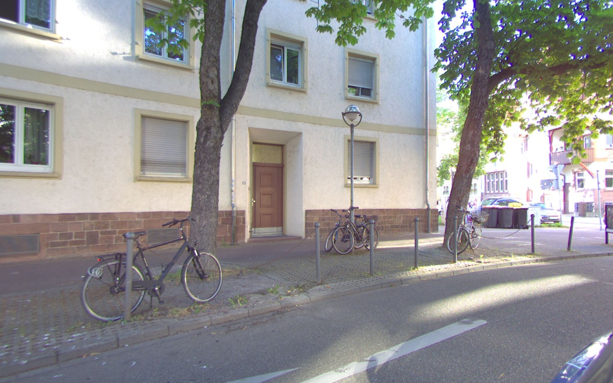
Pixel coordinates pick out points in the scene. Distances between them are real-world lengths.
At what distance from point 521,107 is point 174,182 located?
11927mm

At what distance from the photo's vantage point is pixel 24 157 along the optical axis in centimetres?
744

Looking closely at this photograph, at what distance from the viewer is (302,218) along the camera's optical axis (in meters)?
11.4

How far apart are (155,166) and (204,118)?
380 cm

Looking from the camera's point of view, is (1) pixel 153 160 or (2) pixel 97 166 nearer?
(2) pixel 97 166

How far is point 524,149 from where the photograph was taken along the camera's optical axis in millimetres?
41287

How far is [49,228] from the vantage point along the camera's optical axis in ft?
24.6

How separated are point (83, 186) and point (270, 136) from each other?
5463 millimetres

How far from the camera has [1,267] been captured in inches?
261

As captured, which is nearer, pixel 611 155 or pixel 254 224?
pixel 254 224

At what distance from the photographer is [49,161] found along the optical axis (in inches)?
300

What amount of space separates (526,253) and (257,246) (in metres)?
7.07

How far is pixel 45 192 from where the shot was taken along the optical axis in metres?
7.53

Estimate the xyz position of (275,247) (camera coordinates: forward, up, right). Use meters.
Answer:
(9.52, -1.48, -0.85)

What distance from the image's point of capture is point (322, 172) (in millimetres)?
11749

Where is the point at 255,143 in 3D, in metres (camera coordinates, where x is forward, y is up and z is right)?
(11.33, 1.53, -1.69)

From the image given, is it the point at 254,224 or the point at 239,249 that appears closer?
the point at 239,249

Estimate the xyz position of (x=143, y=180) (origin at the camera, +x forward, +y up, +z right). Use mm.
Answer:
(8753, 277, -4171)

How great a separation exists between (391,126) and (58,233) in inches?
424

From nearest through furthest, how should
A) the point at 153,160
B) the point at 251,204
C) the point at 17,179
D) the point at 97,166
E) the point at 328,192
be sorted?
1. the point at 17,179
2. the point at 97,166
3. the point at 153,160
4. the point at 251,204
5. the point at 328,192

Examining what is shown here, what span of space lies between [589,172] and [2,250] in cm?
4404

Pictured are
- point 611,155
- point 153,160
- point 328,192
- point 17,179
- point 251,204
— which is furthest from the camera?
point 611,155

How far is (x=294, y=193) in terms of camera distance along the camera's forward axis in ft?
38.0
